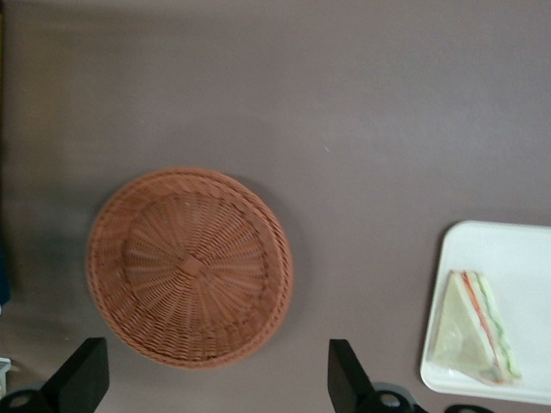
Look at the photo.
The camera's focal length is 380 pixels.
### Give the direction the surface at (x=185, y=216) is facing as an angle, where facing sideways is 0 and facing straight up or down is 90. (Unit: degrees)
89°

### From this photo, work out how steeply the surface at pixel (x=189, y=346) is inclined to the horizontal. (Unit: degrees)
48°

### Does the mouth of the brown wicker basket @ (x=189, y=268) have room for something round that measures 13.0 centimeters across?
yes

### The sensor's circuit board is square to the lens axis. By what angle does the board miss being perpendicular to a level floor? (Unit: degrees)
81°

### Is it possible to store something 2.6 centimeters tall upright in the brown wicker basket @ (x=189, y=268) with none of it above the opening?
yes

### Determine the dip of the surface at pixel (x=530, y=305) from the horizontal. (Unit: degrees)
1°

